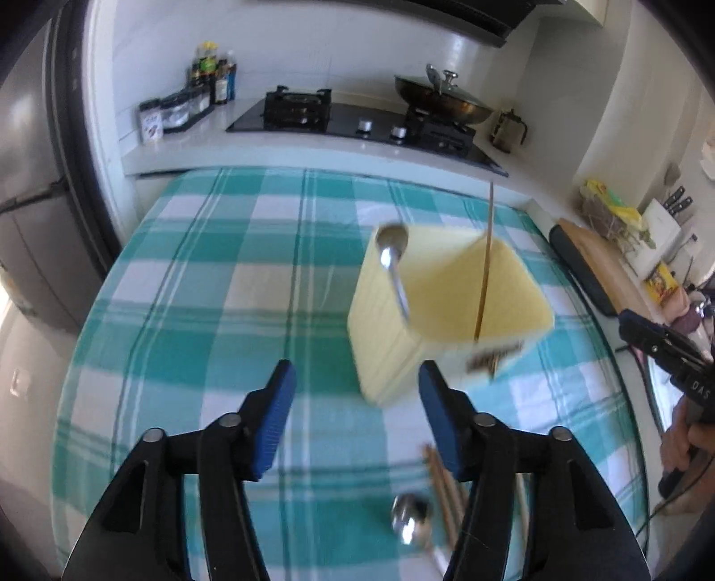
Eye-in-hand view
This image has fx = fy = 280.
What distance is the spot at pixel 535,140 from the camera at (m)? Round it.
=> It's about 0.76 meters away.
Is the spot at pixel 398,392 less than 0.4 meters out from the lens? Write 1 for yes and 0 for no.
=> 1
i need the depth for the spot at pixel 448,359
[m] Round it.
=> About 0.17 meters from the camera.
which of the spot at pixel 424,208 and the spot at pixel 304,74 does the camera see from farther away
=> The more distant is the spot at pixel 304,74.
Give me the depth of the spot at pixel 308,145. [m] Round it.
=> It's 0.50 meters away.
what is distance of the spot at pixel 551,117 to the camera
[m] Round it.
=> It's about 0.65 meters away.
